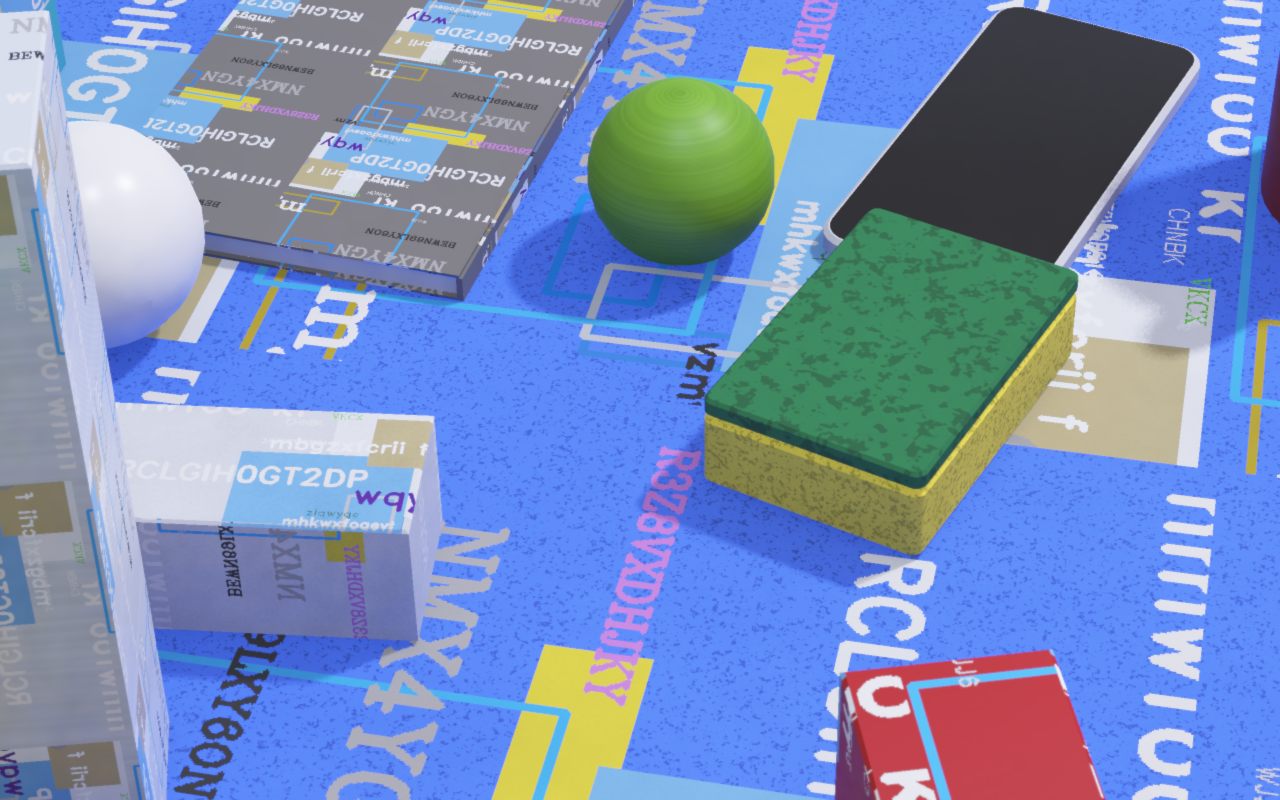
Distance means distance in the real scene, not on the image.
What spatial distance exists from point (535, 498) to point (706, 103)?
0.441 feet

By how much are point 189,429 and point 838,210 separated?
22.9 cm

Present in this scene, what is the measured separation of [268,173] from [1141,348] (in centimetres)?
27.6

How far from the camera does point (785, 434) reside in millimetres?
782

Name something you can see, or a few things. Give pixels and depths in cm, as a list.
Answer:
- ball [681, 171]: 85.0 cm

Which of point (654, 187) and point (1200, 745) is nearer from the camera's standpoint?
point (1200, 745)

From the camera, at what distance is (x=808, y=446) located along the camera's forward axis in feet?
2.560

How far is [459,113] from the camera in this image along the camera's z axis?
0.938m

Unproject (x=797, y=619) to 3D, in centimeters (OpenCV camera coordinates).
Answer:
(4.2, 5.8, 76.8)

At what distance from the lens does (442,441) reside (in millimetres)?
827

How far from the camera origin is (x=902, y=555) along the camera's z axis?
0.787 metres

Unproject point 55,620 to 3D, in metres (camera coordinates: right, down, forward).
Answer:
(-0.128, 0.048, 0.639)

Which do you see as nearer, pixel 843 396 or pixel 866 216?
pixel 843 396

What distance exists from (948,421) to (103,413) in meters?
0.242

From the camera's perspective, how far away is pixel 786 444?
786 mm

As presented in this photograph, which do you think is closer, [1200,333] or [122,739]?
[122,739]

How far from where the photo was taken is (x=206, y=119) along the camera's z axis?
0.938m

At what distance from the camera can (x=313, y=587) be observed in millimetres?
754
